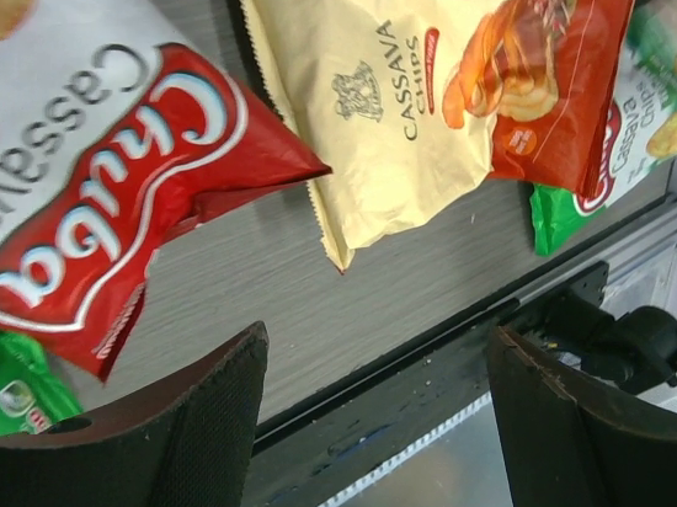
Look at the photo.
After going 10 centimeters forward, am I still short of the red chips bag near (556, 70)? Yep
